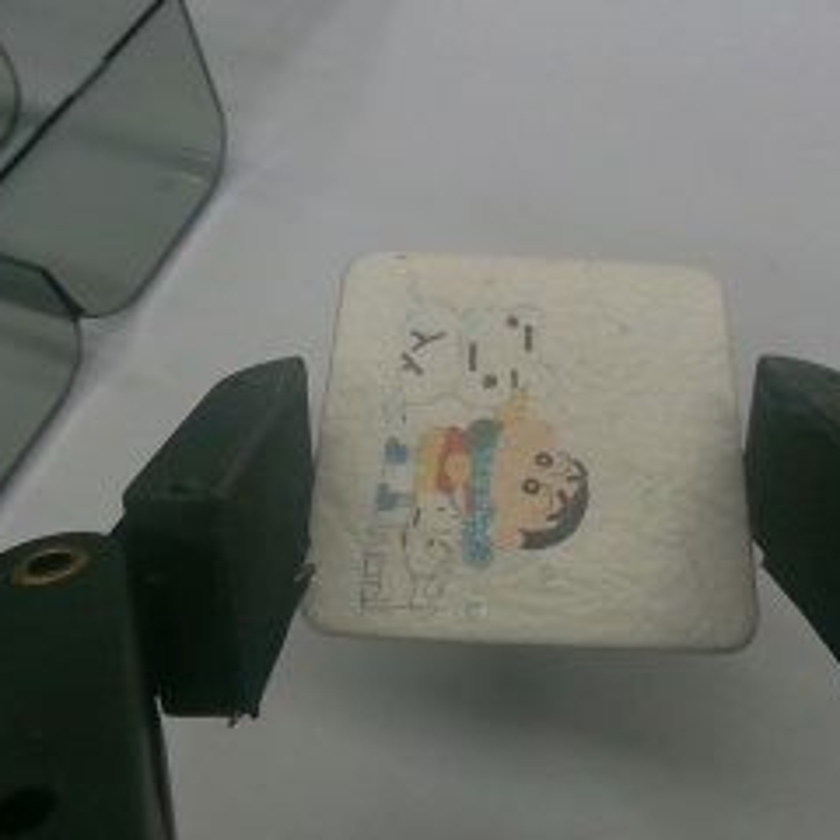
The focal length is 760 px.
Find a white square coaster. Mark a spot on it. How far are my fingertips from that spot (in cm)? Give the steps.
Where the fingertips would meet: at (535, 463), depth ≈ 11.2 cm
White square coaster: at (530, 516), depth ≈ 8.7 cm
Ahead = object depth - fingertip depth = 8.7 - 11.2 = -2.5 cm
Right of the fingertips ≈ -0.2 cm
Down from the fingertips ≈ 0.5 cm
Straight-line distance = √(ahead² + right² + down²) = √((-2.5)² + (-0.2)² + 0.5²) = 2.6 cm
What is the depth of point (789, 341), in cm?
15.7
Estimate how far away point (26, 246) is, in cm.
13.6
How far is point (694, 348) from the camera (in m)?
0.097
